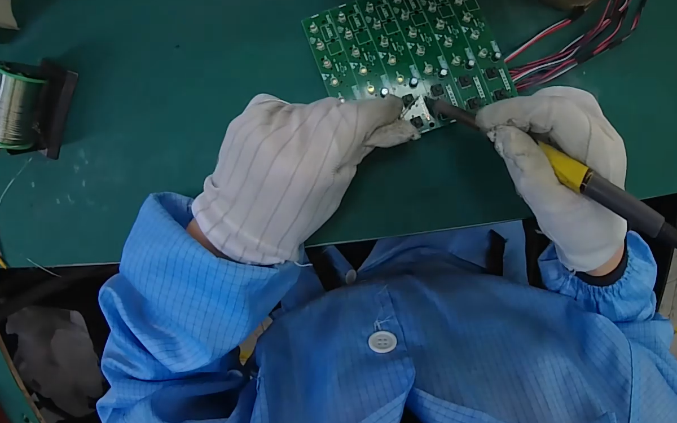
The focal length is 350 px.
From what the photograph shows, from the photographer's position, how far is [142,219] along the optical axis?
0.203 meters

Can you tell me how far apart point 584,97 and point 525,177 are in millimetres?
87

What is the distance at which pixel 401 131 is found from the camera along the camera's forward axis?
0.651 feet

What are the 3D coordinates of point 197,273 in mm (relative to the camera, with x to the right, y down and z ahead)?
(-84, 36, 190)

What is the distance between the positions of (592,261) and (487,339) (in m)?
0.095

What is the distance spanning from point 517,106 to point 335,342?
0.200 metres

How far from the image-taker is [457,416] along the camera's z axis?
0.168 metres

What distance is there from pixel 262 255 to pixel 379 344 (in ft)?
0.346

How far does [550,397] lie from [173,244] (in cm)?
25.6

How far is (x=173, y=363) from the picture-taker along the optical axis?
202mm

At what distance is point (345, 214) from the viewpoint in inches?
11.43

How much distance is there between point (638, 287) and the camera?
0.200m

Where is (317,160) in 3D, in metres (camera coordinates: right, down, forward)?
(-0.011, -0.025, 0.170)

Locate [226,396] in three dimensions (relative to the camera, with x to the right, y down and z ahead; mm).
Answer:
(-99, 155, 253)

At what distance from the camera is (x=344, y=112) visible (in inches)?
6.97

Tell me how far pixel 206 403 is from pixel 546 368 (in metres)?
0.253

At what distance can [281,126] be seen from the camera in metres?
0.177

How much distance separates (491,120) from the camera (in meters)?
0.171
